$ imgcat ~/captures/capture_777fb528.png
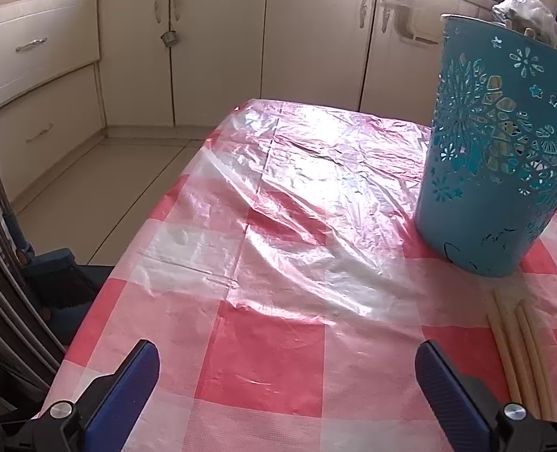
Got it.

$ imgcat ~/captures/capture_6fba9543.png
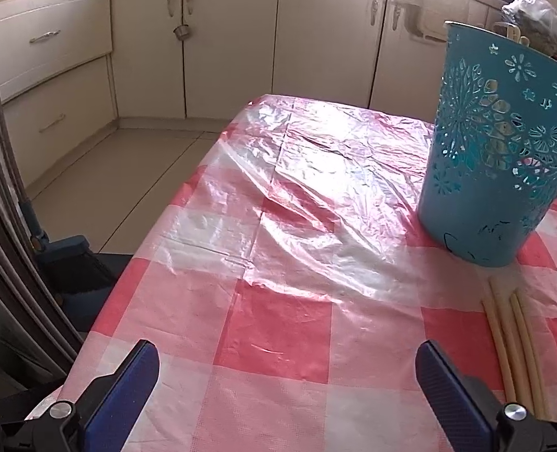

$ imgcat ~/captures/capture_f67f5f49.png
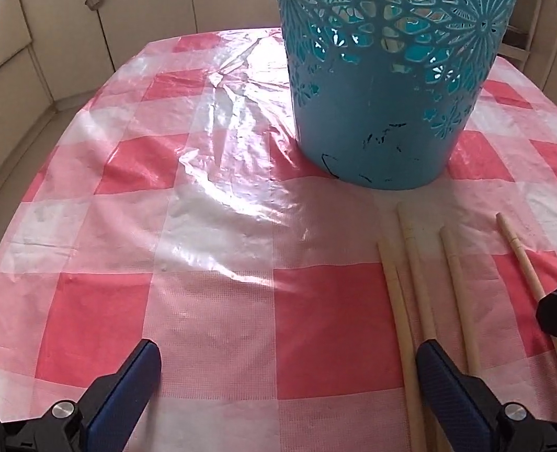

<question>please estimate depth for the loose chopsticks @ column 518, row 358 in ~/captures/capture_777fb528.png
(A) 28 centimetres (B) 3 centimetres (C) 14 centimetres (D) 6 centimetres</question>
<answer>C</answer>
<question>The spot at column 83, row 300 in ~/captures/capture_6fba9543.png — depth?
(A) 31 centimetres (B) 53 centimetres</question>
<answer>B</answer>
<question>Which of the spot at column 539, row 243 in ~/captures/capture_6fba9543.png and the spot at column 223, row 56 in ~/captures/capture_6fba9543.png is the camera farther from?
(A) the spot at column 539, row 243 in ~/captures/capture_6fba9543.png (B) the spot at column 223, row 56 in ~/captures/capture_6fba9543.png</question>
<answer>B</answer>
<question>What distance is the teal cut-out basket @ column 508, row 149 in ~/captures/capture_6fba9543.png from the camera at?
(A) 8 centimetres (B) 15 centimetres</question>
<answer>B</answer>
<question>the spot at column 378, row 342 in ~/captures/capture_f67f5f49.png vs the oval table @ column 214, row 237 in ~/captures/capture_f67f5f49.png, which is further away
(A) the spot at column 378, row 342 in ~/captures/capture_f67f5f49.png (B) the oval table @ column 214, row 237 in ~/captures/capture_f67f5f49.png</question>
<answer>B</answer>
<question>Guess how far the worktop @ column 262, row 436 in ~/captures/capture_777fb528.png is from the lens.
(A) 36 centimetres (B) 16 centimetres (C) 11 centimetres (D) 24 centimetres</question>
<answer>C</answer>
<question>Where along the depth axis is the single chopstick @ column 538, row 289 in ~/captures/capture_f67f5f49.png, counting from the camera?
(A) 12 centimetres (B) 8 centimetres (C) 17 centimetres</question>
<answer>A</answer>
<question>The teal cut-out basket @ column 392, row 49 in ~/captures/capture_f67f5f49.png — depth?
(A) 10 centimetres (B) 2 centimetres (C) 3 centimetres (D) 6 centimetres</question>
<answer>A</answer>
